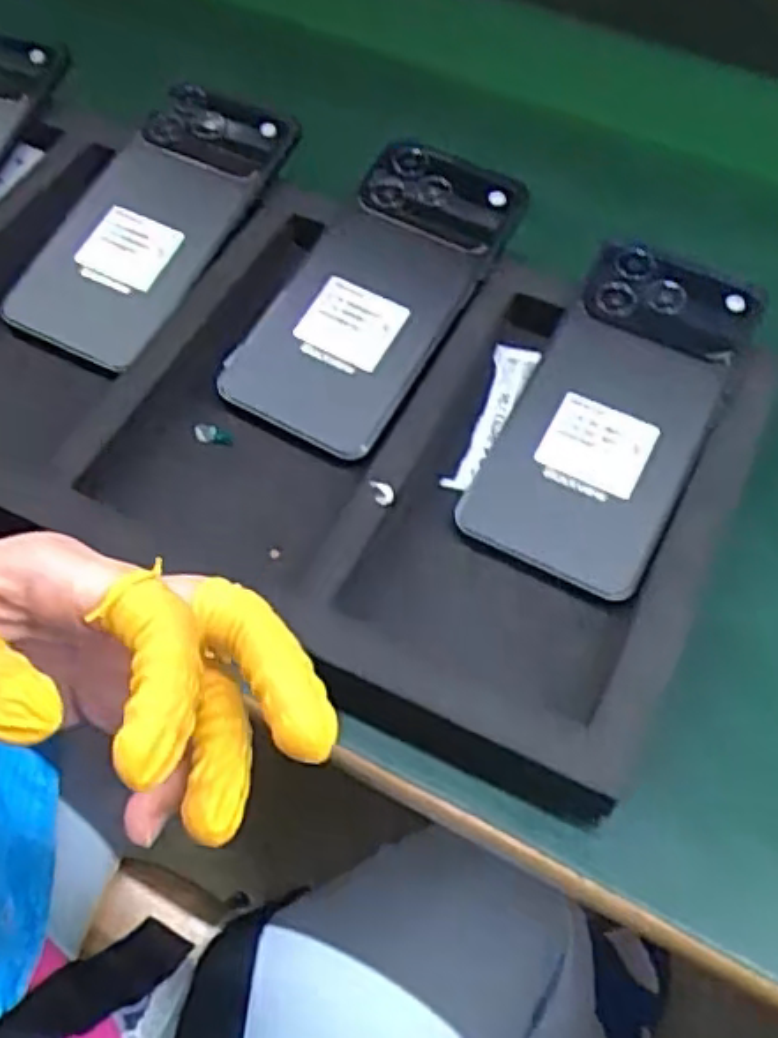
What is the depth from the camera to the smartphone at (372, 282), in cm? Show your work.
Edge pixels: (459, 159), (281, 430)
Real size across the line of sight ≈ 15.1 cm
Size in the image = √((459 − 281)² + (430 − 159)²) = 324 px
Focal length ≈ 980 px
Distance = focal length × real size ÷ size in the image = 980 × 15.1 ÷ 324 = 45.7 cm
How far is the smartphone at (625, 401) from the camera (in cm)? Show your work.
Edge pixels: (680, 261), (537, 569)
Real size across the line of sight ≈ 14.5 cm
Size in the image = √((680 − 537)² + (569 − 261)²) = 340 px
Distance = focal length × real size ÷ size in the image = 980 × 14.5 ÷ 340 = 41.8 cm
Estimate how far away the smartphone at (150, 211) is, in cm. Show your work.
Edge pixels: (246, 103), (56, 349)
Real size across the line of sight ≈ 15.2 cm
Size in the image = √((246 − 56)² + (349 − 103)²) = 311 px
Distance = focal length × real size ÷ size in the image = 980 × 15.2 ÷ 311 = 47.9 cm
